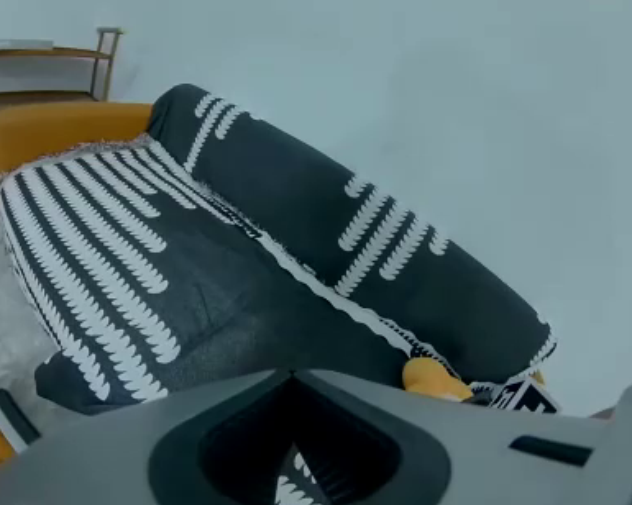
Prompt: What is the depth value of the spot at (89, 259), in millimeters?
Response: Roughly 376 mm from the viewpoint.

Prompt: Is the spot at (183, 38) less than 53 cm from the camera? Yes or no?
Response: no

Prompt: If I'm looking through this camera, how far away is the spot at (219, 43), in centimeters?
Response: That's 67.3 cm.

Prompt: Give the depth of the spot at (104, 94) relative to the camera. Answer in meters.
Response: Estimated at 0.778 m.

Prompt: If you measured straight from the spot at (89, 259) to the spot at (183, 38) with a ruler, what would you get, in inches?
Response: It's about 36.6 in.

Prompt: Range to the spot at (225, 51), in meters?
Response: Approximately 0.677 m.

